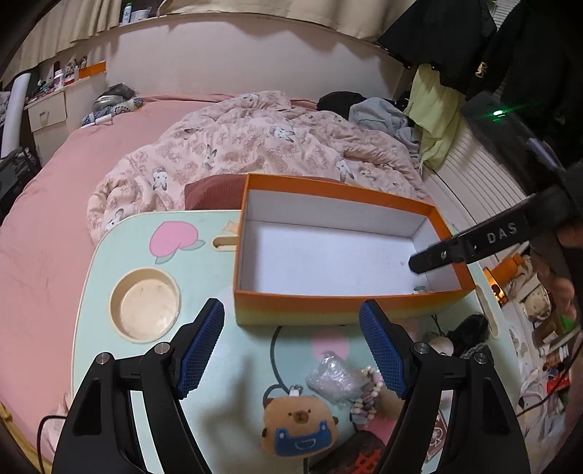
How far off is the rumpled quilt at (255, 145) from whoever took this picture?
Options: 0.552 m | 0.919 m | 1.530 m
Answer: 0.552 m
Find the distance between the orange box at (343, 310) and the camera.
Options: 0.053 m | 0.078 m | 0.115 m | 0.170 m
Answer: 0.170 m
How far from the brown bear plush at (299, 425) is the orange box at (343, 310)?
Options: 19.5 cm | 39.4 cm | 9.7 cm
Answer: 9.7 cm
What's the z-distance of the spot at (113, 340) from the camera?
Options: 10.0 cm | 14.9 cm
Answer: 14.9 cm
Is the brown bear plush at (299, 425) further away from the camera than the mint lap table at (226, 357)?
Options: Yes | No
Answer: No
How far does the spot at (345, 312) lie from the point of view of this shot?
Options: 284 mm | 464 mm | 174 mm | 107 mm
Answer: 174 mm
